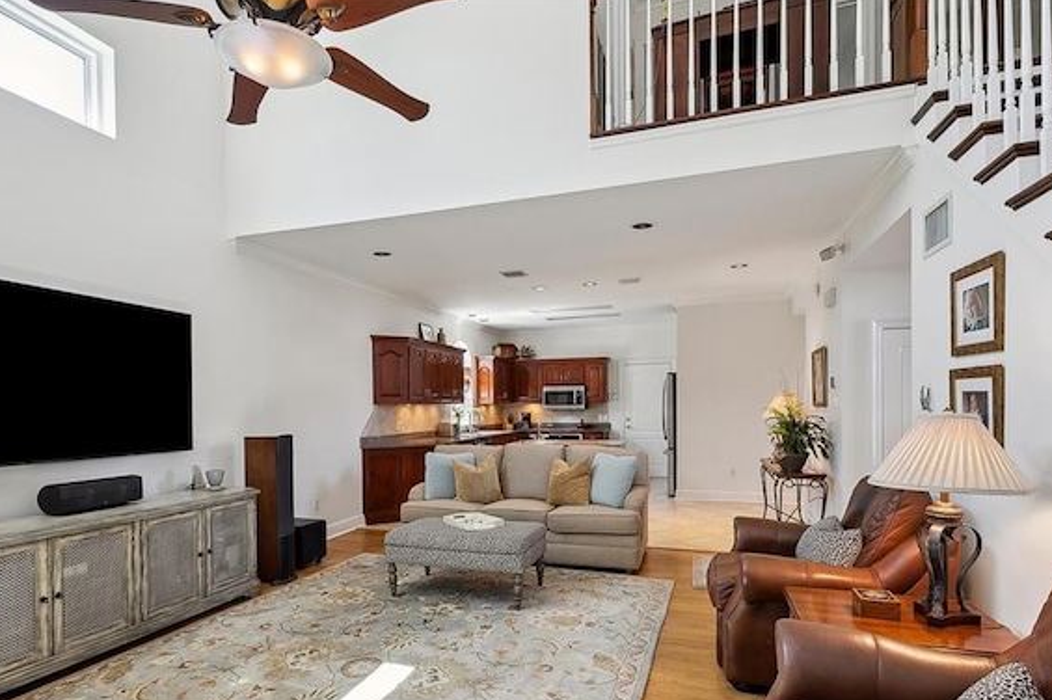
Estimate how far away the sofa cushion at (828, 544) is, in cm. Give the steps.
Opposite edges: (796, 545), (862, 545)
Actual size ≈ 32.3 cm
Apparent size = 862 − 796 = 66 px
Focal length ≈ 580 px
Distance = focal length × actual size ÷ apparent size = 580 × 32.3 ÷ 66 = 283.8 cm
